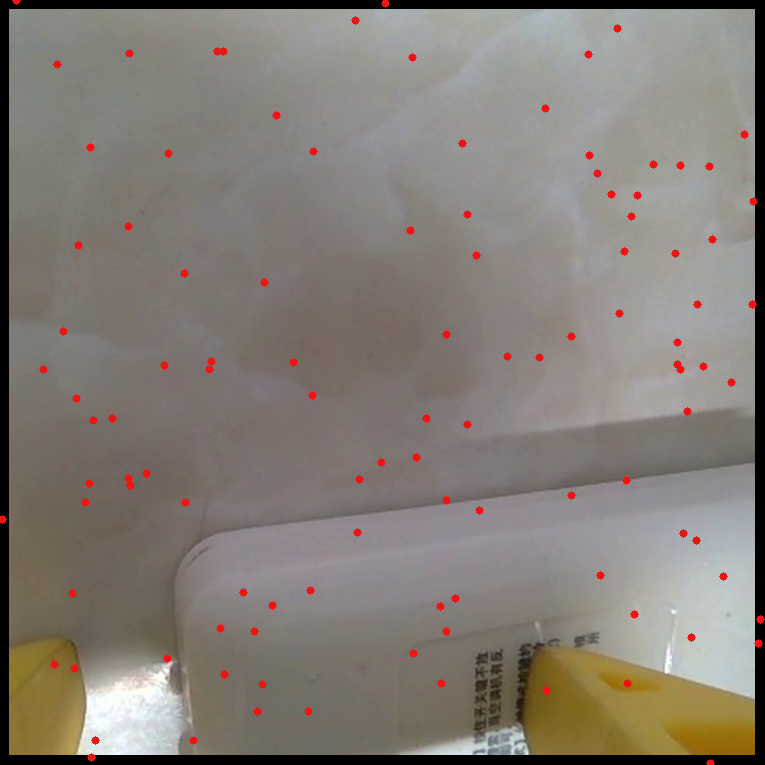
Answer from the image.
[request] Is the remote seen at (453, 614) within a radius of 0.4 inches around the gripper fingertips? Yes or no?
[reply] no
